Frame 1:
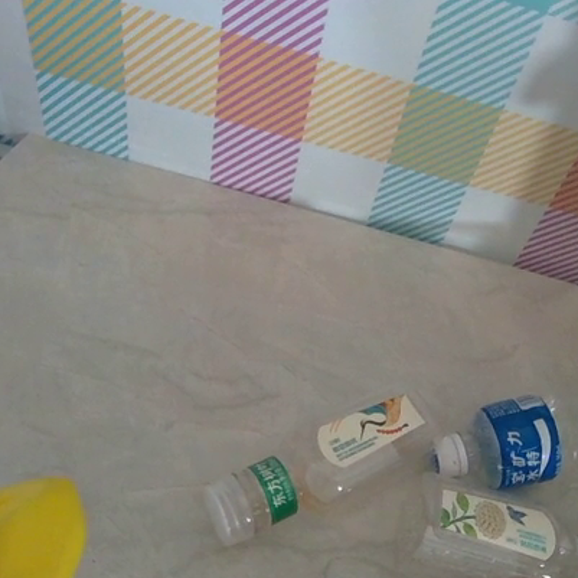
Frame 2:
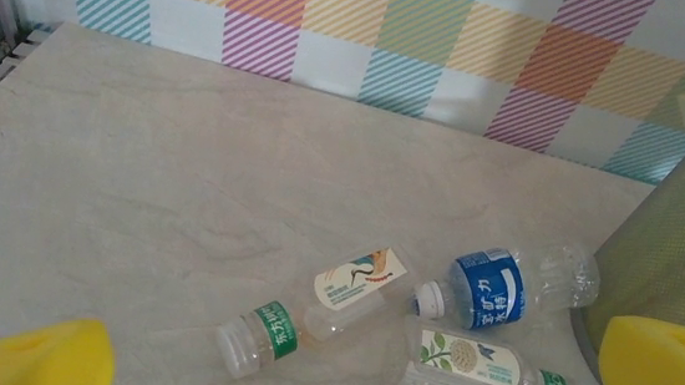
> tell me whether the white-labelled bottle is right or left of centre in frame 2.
Right
